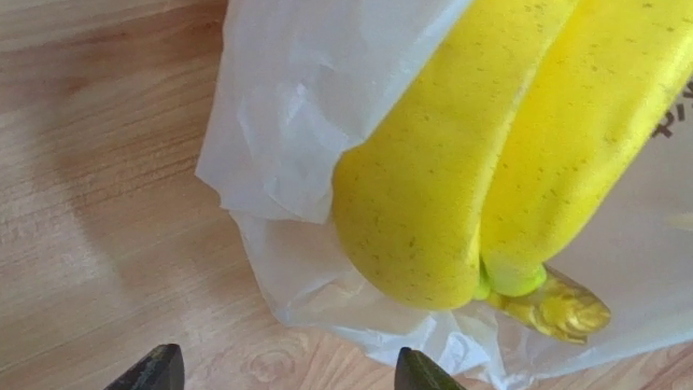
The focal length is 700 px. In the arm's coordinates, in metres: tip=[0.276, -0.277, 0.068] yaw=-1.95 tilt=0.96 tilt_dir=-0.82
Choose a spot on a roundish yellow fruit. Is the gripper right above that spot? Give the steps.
Roundish yellow fruit: at (426, 196)
Where the gripper would land: (181, 340)
Offset right in the image ≈ 0.011 m
Offset up in the image ≈ 0.035 m
Image right, in the arm's axes = (cos(yaw), sin(yaw)) = (cos(-1.95), sin(-1.95)) = (-0.370, -0.929)
Image up, in the arm's axes = (-sin(yaw), cos(yaw)) = (0.929, -0.370)
Move = offset right * image right + offset up * image up = 0.011 * (-0.370, -0.929) + 0.035 * (0.929, -0.370) = (0.028, -0.023) m
Target = tip + move = (0.276, -0.277) + (0.028, -0.023) = (0.304, -0.300) m
Distance to move = sqrt(0.028^2 + (-0.023)^2) = 0.036 m
Lined up (within 0.02 m)? 0.036 >= 0.02, so no
